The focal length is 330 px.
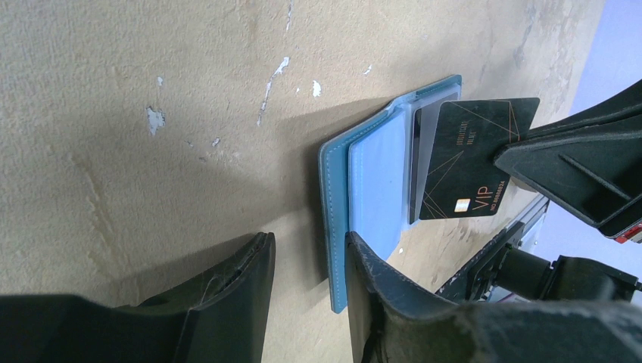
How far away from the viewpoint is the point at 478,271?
42.4cm

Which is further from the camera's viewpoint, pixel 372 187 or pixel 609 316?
pixel 372 187

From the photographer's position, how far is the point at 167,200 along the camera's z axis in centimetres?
11.6

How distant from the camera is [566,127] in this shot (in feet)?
0.610

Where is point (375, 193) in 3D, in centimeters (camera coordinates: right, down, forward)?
(2.7, 0.5, 17.5)

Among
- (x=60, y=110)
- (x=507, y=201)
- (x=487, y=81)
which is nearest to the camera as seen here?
(x=60, y=110)

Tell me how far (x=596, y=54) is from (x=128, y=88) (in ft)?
2.377

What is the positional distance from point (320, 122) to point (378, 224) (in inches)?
2.70

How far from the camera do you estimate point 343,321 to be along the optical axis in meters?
0.235

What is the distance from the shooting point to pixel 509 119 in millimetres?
181

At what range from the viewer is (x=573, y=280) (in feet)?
1.319

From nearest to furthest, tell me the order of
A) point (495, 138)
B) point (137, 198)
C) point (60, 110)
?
point (60, 110), point (137, 198), point (495, 138)

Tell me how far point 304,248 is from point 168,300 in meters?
0.109

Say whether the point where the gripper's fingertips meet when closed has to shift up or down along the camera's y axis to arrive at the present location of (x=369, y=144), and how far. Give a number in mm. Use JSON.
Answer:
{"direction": "up", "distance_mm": 44}

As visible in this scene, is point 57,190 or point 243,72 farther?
point 243,72

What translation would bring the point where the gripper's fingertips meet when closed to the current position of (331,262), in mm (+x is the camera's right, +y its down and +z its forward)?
(11, 15, 20)

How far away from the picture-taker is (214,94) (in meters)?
0.116

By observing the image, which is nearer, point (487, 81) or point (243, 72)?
point (243, 72)

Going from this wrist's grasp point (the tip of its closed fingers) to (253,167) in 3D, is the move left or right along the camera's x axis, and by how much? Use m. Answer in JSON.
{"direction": "left", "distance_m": 0.023}

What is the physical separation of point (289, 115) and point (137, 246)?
78mm

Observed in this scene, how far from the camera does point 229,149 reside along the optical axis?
12.7 centimetres

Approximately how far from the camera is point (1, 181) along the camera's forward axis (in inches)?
3.28

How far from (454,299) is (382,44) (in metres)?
0.357

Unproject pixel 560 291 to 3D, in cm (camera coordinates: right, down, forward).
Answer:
(29.5, 13.4, 40.4)

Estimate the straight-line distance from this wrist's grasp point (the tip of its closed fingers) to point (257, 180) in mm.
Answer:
35

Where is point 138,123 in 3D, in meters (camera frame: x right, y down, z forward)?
(-0.059, -0.019, 0.102)
